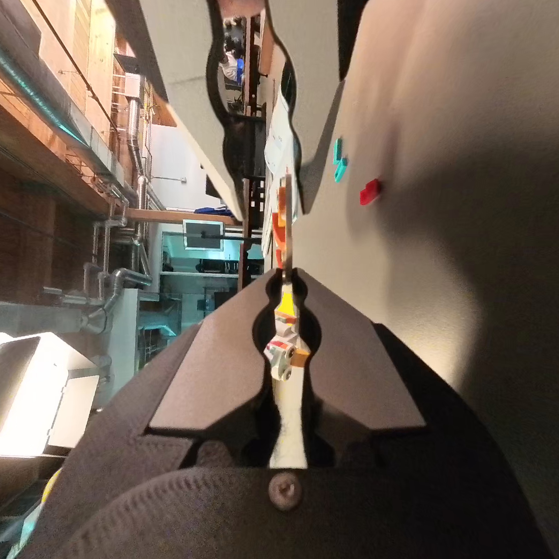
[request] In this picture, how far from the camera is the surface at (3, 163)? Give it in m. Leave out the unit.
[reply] 3.4
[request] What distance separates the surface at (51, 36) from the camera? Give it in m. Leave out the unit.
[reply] 3.9
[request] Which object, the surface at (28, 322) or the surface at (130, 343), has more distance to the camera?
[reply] surface at (130, 343)
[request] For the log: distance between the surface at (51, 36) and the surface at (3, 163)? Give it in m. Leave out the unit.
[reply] 1.8
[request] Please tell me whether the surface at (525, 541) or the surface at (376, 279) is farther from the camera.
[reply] surface at (376, 279)
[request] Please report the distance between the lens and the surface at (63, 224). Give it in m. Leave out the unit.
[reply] 4.5
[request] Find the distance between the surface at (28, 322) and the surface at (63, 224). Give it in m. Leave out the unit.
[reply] 2.1
